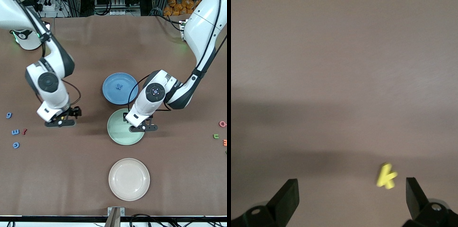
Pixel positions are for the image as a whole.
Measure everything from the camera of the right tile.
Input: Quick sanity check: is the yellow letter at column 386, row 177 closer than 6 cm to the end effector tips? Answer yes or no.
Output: no
